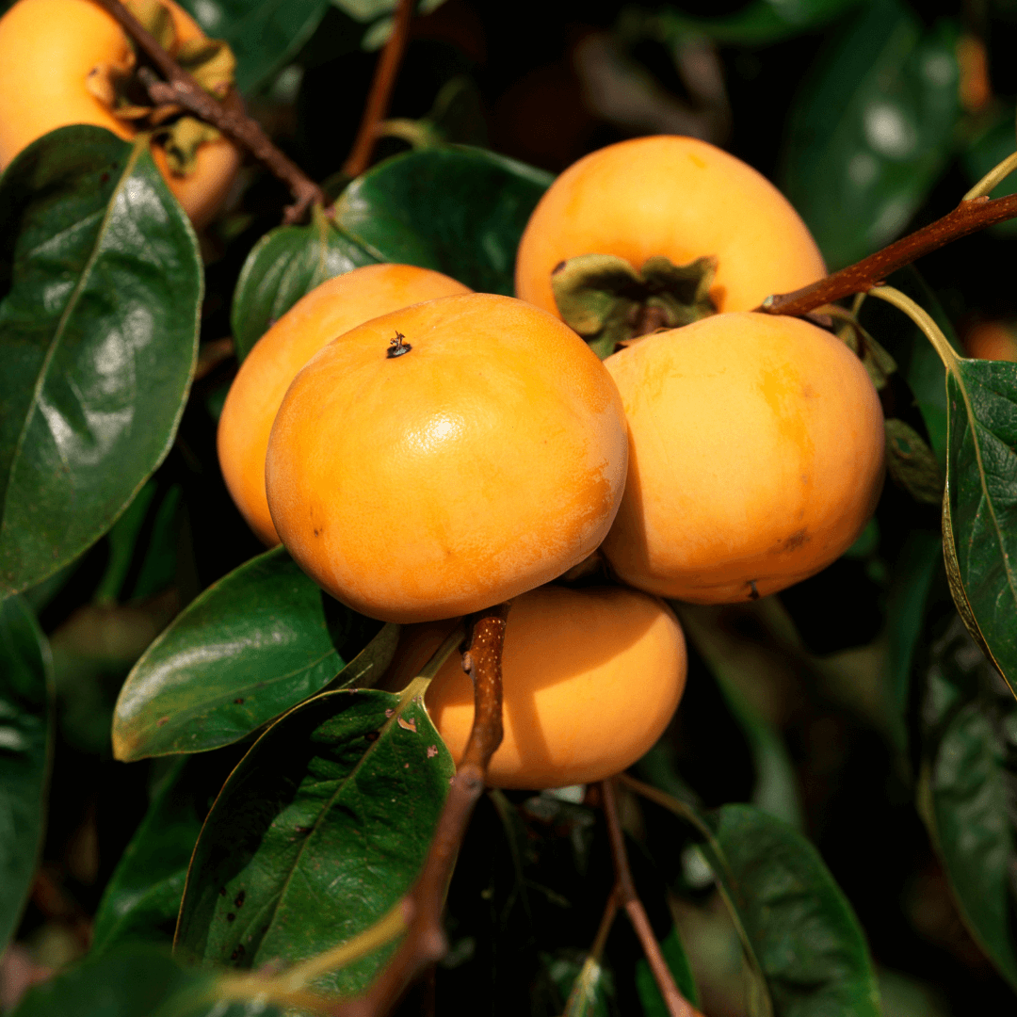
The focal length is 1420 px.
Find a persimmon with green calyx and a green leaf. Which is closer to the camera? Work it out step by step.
Persimmon with green calyx: at (445, 458), depth ≈ 26.6 cm
Green leaf: at (317, 833), depth ≈ 29.8 cm
Compare the depths: 26.6 < 29.8
Answer: persimmon with green calyx
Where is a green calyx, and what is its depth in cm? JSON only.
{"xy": [631, 297], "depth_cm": 34.8}
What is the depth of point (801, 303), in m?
0.314
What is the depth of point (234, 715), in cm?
31.2
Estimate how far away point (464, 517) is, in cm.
26.7
